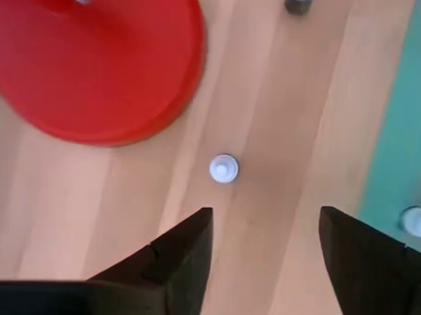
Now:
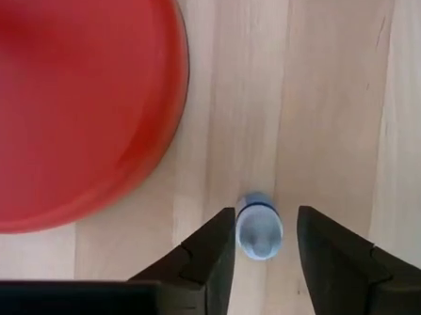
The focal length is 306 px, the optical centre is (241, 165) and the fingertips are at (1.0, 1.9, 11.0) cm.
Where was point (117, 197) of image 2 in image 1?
[144, 134]
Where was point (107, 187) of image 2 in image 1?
[137, 128]
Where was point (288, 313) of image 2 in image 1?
[240, 231]
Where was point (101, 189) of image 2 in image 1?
[132, 129]
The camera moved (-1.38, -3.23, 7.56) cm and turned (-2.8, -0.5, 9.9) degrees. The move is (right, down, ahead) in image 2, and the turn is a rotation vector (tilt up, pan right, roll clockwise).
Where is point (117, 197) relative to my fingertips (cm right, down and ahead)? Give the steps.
Same point in image 1: (144, 134)
Lens distortion: small
Corrected for the turn = (144, 134) rotated by (2.8, 0.5, -9.9) degrees = (141, 136)
Shift in y = 136 - 197 = -61 px
Pixels from centre = 136 - 165 = -29 px
Depth = (focal length * move down - pixels from centre * move ahead) / shift = (306 * (-3.23) - (-29) * 7.56) / (-61) = (-988.38 - (-219.24)) / (-61) = -769.14 / (-61) = 12.6 cm
Right of the camera = (x - centre x) * depth / focal length = (117 - 241) * 12.6 / 306 = -5.1 cm
Down from the camera = (y - centre y) * depth / focal length = (197 - 165) * 12.6 / 306 = 1.3 cm
From the fingertips = (right, down, depth) - fingertips = (-5.1, 1.3, 12.6) - (1.0, 1.9, 11.0) = (-6.1, -0.6, 1.6) cm
Is that point where the fingertips would close? no
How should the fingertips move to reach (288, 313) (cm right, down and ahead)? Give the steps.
Same point in image 1: (240, 231)
Lens distortion: small
Corrected for the turn = (240, 231) rotated by (2.8, 0.5, -9.9) degrees = (253, 215)
Shift in y = 215 - 313 = -98 px
Pixels from centre = 215 - 165 = 50 px
Depth = (focal length * move down - pixels from centre * move ahead) / shift = (306 * (-3.23) - 50 * 7.56) / (-98) = (-988.38 - 378) / (-98) = -1366.38 / (-98) = 13.9 cm
Right of the camera = (x - centre x) * depth / focal length = (288 - 241) * 13.9 / 306 = 2.1 cm
Down from the camera = (y - centre y) * depth / focal length = (313 - 165) * 13.9 / 306 = 6.7 cm
From the fingertips = (right, down, depth) - fingertips = (2.1, 6.7, 13.9) - (1.0, 1.9, 11.0) = (1.1, 4.8, 2.9) cm
Is that point where the fingertips would close? no
